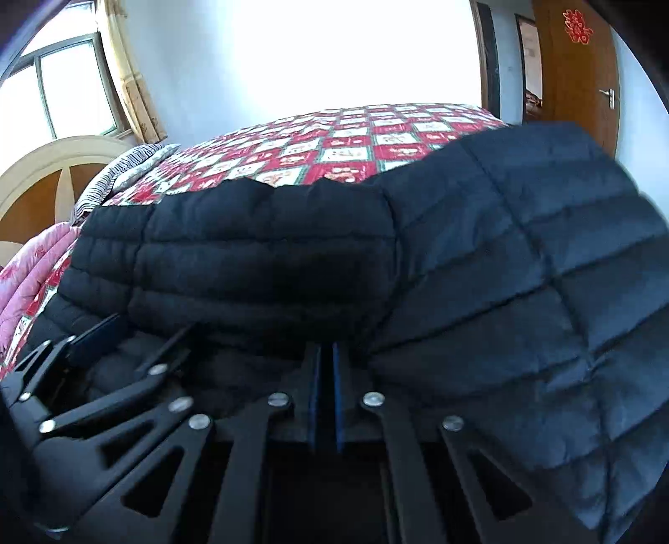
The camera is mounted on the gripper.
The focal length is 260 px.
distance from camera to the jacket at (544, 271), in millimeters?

Roughly 88mm

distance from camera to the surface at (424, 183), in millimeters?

Roughly 131mm

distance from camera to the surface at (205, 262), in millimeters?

Roughly 127mm

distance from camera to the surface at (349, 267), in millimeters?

Roughly 125mm

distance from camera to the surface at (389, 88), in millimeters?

Roughly 1422mm

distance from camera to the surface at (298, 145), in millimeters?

Roughly 510mm

